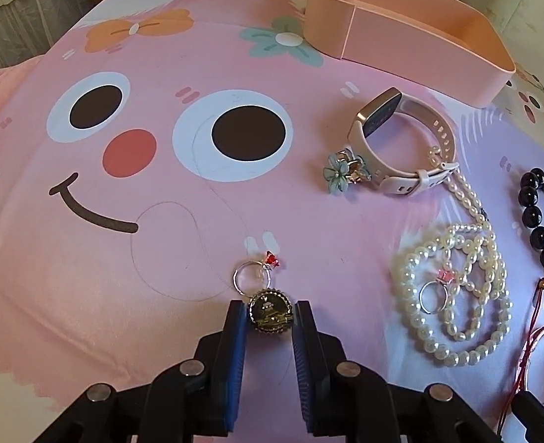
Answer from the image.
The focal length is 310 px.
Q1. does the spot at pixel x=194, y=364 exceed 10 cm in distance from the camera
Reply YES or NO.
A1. NO

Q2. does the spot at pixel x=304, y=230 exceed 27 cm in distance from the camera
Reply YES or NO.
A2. NO

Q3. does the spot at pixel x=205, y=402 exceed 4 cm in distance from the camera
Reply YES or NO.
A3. YES

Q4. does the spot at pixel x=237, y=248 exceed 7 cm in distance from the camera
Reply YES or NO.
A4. YES

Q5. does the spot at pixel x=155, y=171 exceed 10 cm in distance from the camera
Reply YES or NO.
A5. YES

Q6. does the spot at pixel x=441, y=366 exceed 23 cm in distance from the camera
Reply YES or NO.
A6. NO

